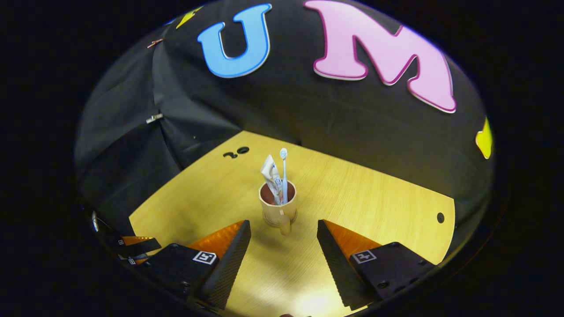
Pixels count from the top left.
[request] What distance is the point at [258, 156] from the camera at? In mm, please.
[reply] About 535 millimeters from the camera.
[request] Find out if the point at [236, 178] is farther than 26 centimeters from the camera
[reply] yes
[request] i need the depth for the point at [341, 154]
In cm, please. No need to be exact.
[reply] Roughly 46 centimeters.
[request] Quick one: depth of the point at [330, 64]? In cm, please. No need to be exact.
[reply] 22 centimeters or so.
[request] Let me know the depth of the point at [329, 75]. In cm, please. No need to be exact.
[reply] Looks like 25 centimeters.
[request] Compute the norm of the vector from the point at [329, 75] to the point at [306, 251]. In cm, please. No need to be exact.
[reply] They're about 44 centimeters apart.
